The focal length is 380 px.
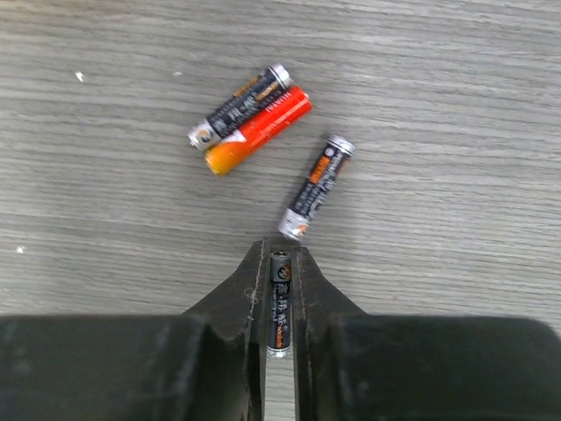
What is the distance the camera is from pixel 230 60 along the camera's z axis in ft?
0.461

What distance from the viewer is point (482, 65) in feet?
0.460

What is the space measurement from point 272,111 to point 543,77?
10.5 centimetres

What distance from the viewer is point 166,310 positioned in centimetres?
15.7

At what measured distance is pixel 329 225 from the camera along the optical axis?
15.1 centimetres

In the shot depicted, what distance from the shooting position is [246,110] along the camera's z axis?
0.135 metres

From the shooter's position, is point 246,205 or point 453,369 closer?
point 453,369

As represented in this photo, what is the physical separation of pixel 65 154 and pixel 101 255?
42 mm

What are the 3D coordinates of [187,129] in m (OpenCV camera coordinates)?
(-0.035, -0.031, 0.145)

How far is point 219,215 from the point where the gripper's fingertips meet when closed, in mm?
29

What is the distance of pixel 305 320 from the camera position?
77 millimetres

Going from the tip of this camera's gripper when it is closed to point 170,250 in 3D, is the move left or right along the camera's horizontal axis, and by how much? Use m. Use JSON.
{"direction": "left", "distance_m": 0.044}

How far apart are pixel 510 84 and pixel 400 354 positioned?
147mm

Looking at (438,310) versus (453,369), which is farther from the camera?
(438,310)

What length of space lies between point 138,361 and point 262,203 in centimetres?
11.8

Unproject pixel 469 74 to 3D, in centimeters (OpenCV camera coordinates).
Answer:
(7.1, -5.1, 14.1)

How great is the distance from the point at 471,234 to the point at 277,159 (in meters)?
0.084

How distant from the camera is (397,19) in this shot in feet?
0.452

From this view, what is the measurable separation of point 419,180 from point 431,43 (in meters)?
0.051

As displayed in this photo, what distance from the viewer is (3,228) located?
0.152m

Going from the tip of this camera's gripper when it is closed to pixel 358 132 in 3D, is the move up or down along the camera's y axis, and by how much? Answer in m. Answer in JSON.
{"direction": "up", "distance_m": 0.047}

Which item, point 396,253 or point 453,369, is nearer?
point 453,369

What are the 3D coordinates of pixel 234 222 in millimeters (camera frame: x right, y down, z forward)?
(-18, 5, 151)

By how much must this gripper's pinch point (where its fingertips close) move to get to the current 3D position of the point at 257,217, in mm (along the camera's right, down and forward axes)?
(-9, -15, 1)

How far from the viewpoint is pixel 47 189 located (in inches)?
5.86
